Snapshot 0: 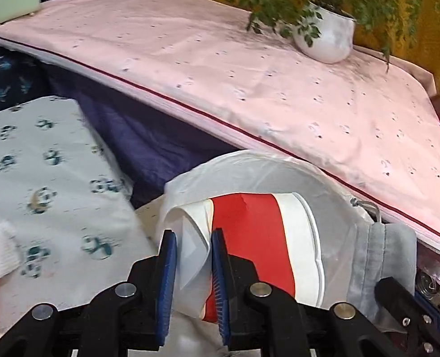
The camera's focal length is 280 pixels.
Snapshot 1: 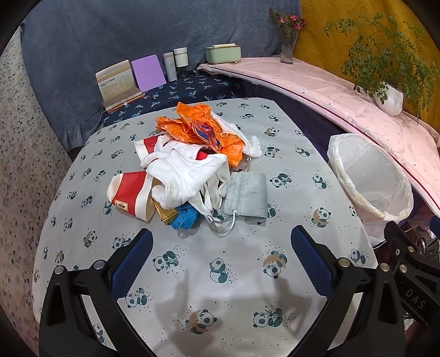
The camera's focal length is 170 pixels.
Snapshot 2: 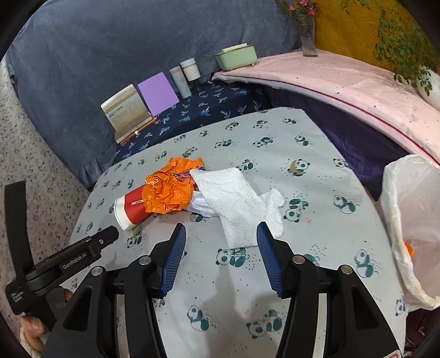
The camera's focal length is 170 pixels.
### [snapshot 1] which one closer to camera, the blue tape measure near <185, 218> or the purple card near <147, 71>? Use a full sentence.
Checking the blue tape measure near <185, 218> against the purple card near <147, 71>, the one with less depth is the blue tape measure.

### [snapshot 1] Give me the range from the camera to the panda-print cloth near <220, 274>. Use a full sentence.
The panda-print cloth near <220, 274> has a depth from the camera of 0.185 m.

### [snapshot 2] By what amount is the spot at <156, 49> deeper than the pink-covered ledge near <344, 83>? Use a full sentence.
Behind the pink-covered ledge near <344, 83>, at a greater camera distance, sits the spot at <156, 49>, by 0.298 m.

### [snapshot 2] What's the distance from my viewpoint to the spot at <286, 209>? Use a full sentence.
The range from the camera to the spot at <286, 209> is 0.202 m.

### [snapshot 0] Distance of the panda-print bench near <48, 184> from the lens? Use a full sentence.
The panda-print bench near <48, 184> appears at a camera distance of 0.275 m.

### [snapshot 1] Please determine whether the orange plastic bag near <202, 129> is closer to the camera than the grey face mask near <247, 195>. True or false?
False

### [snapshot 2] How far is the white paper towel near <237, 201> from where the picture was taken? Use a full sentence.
The camera's distance to the white paper towel near <237, 201> comes out to 0.204 m.

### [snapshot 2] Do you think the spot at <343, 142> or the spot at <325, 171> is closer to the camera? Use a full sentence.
Of the spot at <343, 142> and the spot at <325, 171>, the camera is closer to the spot at <325, 171>.

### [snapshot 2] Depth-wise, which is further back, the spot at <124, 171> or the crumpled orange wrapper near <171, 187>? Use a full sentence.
In terms of distance to the camera, between the spot at <124, 171> and the crumpled orange wrapper near <171, 187> the larger belongs to the spot at <124, 171>.

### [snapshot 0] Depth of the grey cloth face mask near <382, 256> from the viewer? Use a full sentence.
The grey cloth face mask near <382, 256> appears at a camera distance of 0.163 m.

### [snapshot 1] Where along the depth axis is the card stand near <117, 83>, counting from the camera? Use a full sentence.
The camera is separated from the card stand near <117, 83> by 0.701 m.

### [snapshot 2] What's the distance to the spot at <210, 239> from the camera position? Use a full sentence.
From the lens, the spot at <210, 239> is about 0.211 m away.

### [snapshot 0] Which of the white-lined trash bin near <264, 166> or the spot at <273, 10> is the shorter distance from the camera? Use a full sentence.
In the comparison between the white-lined trash bin near <264, 166> and the spot at <273, 10>, the closer to the camera is the white-lined trash bin near <264, 166>.

